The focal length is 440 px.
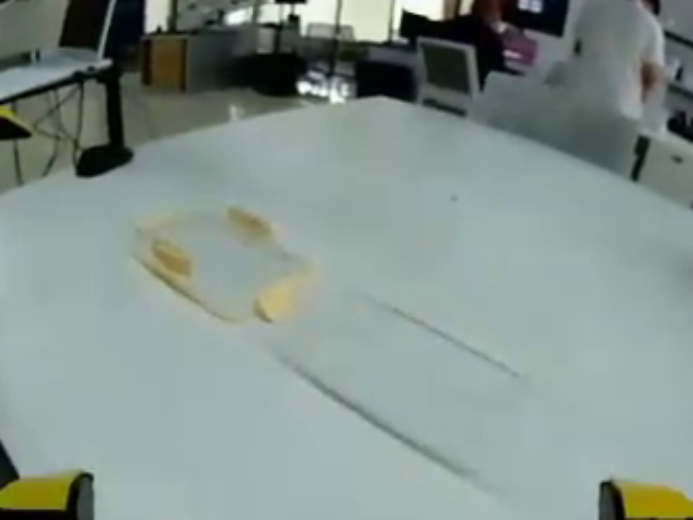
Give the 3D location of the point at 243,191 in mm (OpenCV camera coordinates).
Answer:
(-131, -89, 552)

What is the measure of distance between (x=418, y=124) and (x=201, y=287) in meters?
0.780

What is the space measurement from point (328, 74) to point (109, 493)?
574.8cm

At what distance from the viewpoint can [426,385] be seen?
0.992 feet

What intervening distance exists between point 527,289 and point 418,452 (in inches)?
9.54

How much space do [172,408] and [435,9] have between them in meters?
6.081

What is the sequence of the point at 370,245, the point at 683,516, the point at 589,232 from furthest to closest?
the point at 589,232
the point at 370,245
the point at 683,516

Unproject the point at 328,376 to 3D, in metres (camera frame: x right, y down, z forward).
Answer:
(-0.012, 0.081, 0.299)

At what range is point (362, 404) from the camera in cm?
28.2

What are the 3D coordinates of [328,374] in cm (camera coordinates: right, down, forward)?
(-1.2, 8.0, 30.2)

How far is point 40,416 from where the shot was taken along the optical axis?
229 millimetres

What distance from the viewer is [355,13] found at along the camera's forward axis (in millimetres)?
5290

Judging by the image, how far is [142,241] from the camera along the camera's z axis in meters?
0.426

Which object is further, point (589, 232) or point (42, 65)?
point (42, 65)

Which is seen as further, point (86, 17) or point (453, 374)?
point (86, 17)

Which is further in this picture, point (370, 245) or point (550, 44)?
point (550, 44)

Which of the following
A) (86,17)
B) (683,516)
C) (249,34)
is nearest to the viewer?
(683,516)

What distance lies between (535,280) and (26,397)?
0.478m

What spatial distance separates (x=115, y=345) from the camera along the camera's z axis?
0.976 ft

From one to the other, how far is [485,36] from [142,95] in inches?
157.74

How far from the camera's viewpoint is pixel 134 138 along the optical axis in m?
3.221

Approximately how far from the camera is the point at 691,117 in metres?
4.064

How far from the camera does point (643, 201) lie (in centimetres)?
79.5
